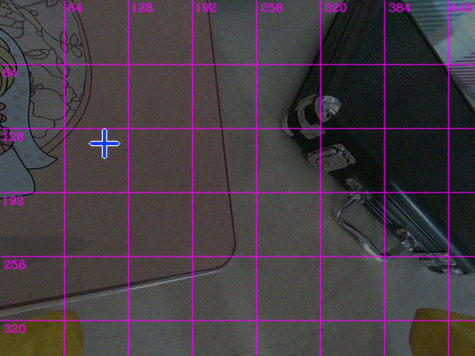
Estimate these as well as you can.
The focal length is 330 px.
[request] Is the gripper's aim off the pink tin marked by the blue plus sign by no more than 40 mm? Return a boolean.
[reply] false
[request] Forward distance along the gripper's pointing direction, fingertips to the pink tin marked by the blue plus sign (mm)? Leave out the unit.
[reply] 72
